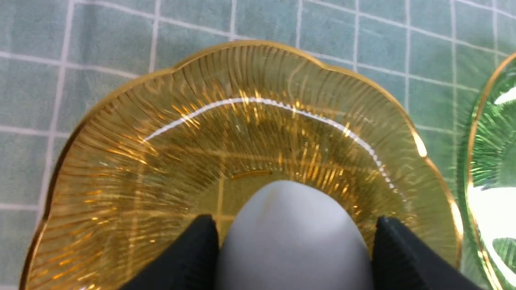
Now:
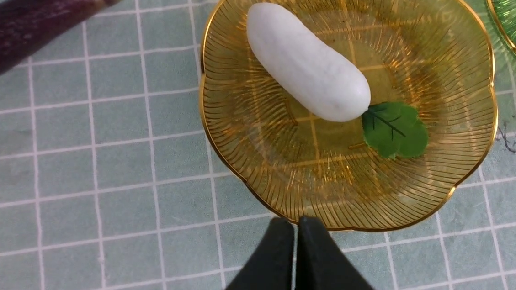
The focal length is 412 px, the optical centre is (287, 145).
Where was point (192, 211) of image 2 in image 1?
out of view
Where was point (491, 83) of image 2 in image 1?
hidden
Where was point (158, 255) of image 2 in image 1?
out of view
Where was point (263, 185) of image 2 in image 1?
out of view
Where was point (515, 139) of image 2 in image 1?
out of view
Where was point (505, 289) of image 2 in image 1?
out of view
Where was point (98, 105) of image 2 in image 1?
out of view
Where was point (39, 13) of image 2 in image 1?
out of view
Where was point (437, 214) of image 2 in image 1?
out of view
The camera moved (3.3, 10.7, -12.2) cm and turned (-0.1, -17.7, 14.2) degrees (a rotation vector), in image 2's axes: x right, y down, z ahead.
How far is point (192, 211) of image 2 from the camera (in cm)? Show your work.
In image 1: out of view, so can't triangulate
Depth ≈ 35.0 cm
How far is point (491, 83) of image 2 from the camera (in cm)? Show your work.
In image 1: hidden, so can't triangulate
Depth ≈ 35.1 cm
